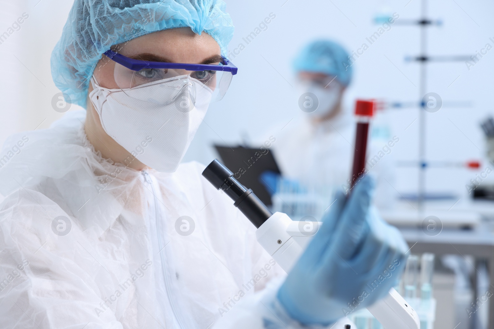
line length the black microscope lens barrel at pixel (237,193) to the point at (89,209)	18 centimetres
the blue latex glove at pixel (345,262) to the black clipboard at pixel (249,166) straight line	91 centimetres
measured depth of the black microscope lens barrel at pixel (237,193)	64 centimetres
